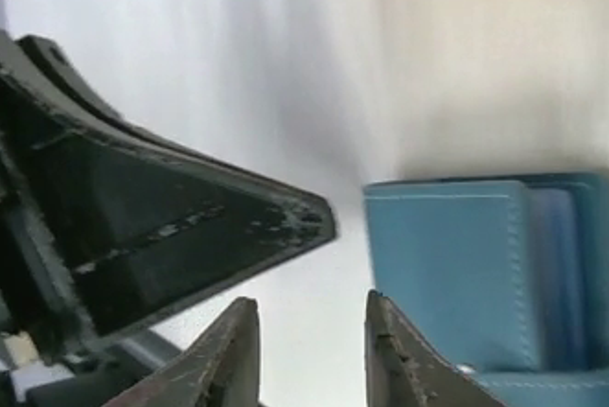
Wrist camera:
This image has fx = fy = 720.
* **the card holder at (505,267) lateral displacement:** Right 47 mm.
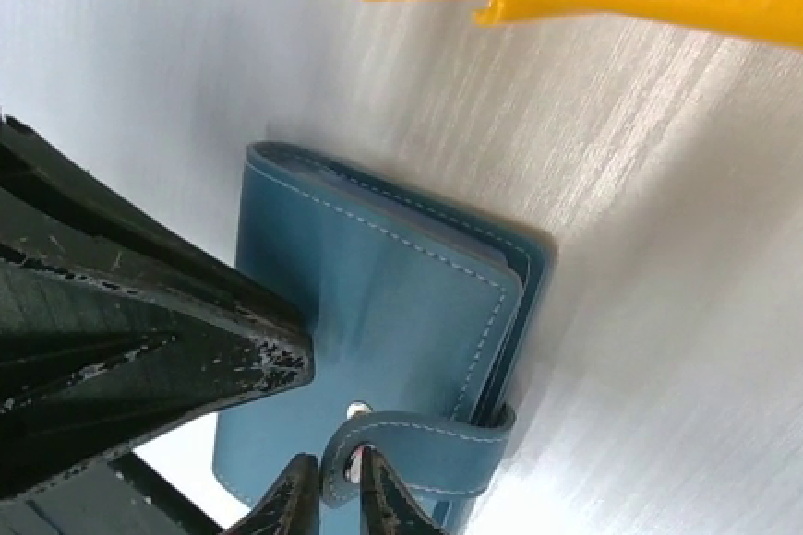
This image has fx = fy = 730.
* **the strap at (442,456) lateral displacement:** Right 23 mm.
